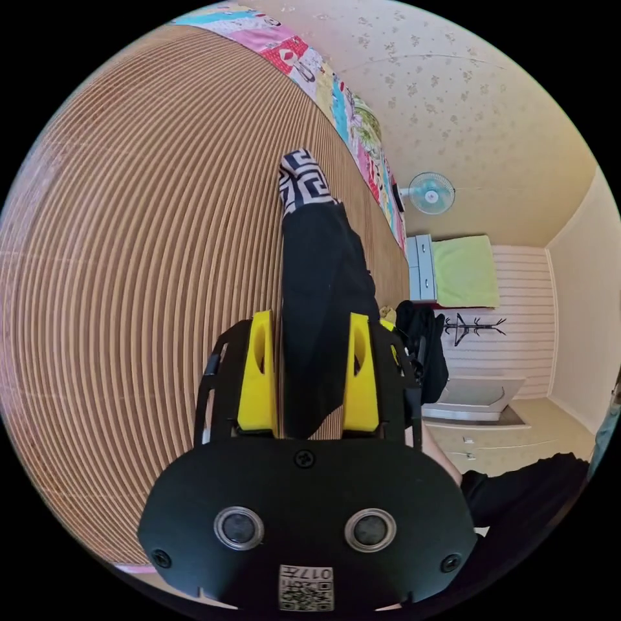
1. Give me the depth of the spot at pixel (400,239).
Around 47.6 inches.
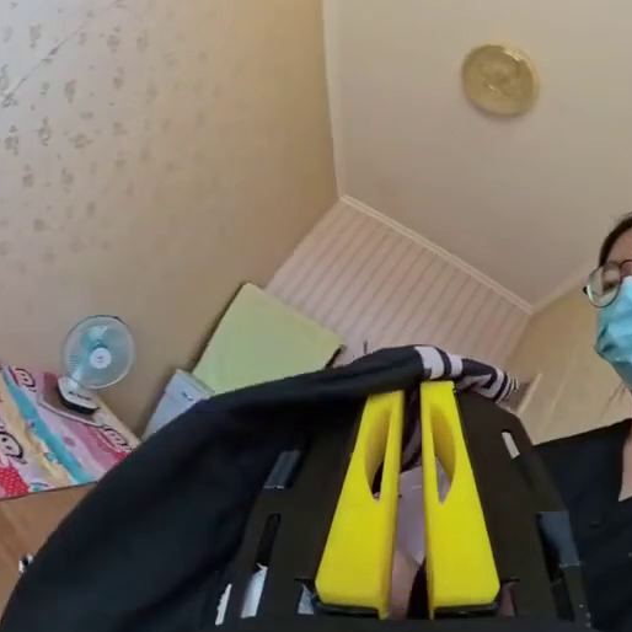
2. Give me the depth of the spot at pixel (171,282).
Around 94.1 inches.
